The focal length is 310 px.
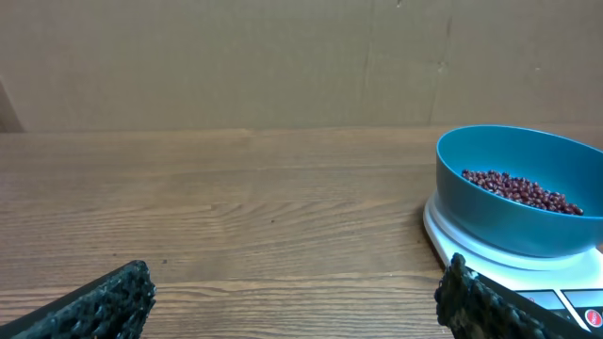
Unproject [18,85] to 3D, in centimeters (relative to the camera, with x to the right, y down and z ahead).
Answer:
(-51.9, -15.6, 55.2)

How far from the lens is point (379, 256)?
0.32 metres

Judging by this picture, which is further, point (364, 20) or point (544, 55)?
point (544, 55)

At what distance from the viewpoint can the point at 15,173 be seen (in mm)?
466

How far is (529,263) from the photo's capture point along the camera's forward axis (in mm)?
267

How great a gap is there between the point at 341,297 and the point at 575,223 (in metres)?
0.19

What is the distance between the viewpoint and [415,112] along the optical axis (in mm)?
620

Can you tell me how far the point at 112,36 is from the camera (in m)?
0.52

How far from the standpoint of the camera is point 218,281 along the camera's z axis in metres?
0.29

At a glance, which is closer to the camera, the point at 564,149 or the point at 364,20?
the point at 564,149

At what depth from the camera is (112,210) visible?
0.39 metres

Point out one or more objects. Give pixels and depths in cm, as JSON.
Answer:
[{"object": "brown cardboard wall", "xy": [282, 65], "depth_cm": 56.1}, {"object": "bowl", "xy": [517, 212], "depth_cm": 23.6}]

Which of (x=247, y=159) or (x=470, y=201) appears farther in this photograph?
(x=247, y=159)

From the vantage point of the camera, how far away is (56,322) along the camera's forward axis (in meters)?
0.06

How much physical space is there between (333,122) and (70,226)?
1.500 ft

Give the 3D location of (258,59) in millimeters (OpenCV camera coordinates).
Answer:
(-81, -201, 554)

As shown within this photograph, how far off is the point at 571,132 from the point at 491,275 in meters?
0.51

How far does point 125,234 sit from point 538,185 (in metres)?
0.48
